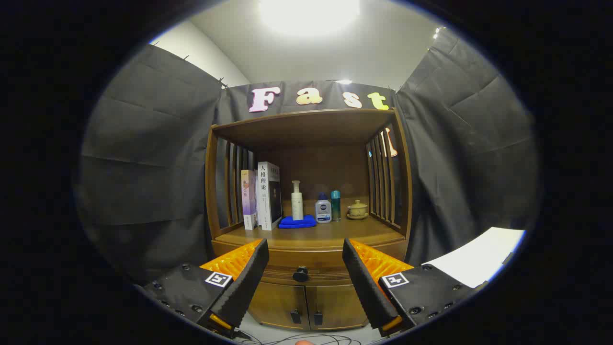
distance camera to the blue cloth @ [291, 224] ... 53 cm
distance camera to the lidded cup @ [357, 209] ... 58 cm
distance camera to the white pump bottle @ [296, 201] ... 59 cm
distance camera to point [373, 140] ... 60 cm
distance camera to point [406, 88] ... 122 cm
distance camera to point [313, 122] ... 45 cm
